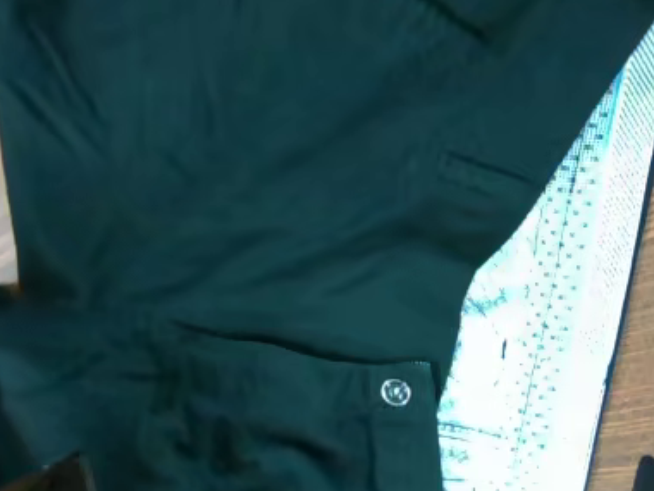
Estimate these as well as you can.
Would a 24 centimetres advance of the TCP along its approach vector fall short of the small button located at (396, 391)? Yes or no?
no
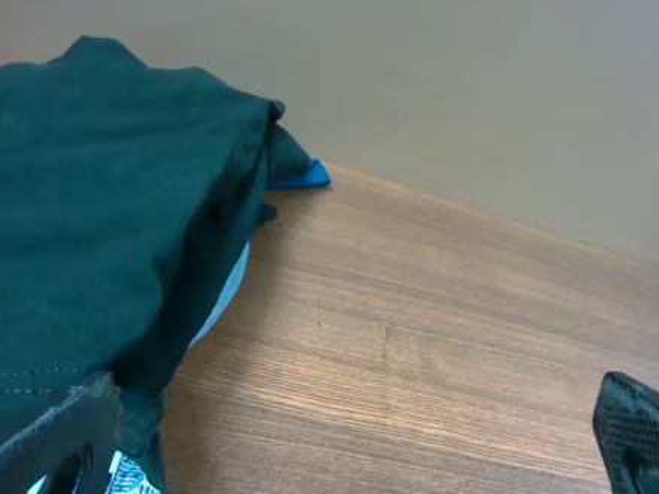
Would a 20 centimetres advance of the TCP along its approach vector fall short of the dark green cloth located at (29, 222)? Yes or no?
no
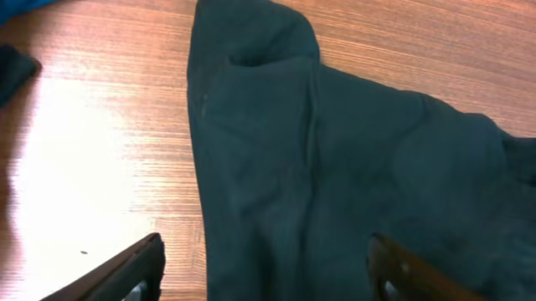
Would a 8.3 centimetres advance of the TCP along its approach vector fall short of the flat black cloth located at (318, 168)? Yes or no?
yes
